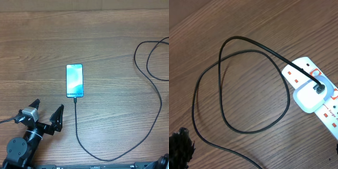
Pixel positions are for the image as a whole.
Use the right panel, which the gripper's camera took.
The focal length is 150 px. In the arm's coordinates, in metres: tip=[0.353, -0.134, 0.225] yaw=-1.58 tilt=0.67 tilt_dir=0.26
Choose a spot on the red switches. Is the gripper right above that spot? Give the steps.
Red switches: pixel (336, 93)
Spot straight below the gripper: (292, 124)
Error right in the image ≈ 0.085 m
Error up in the image ≈ 0.059 m
Image right, in the arm's axes = (cos(yaw), sin(yaw)) = (cos(-1.58), sin(-1.58)) = (-0.009, -1.000)
Image up, in the arm's axes = (-sin(yaw), cos(yaw)) = (1.000, -0.009)
Move = error right × image right + error up × image up = 0.085 × (-0.009, -1.000) + 0.059 × (1.000, -0.009) = (0.058, -0.086) m
New position = tip + move = (0.353, -0.134) + (0.058, -0.086) = (0.411, -0.220) m
Distance to move = √(0.058² + (-0.086)²) = 0.104 m
Lined up (within 0.02 m)? 0.104 ≥ 0.02, so no
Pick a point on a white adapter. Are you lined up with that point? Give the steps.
White adapter: pixel (308, 99)
Spot straight below the gripper: (292, 124)
Error right in the image ≈ 0.033 m
Error up in the image ≈ 0.044 m
Image right, in the arm's axes = (cos(yaw), sin(yaw)) = (cos(-1.58), sin(-1.58)) = (-0.009, -1.000)
Image up, in the arm's axes = (-sin(yaw), cos(yaw)) = (1.000, -0.009)
Move = error right × image right + error up × image up = 0.033 × (-0.009, -1.000) + 0.044 × (1.000, -0.009) = (0.044, -0.033) m
New position = tip + move = (0.353, -0.134) + (0.044, -0.033) = (0.397, -0.167) m
Distance to move = √(0.044² + (-0.033)²) = 0.055 m
Lined up (within 0.02 m)? 0.055 ≥ 0.02, so no
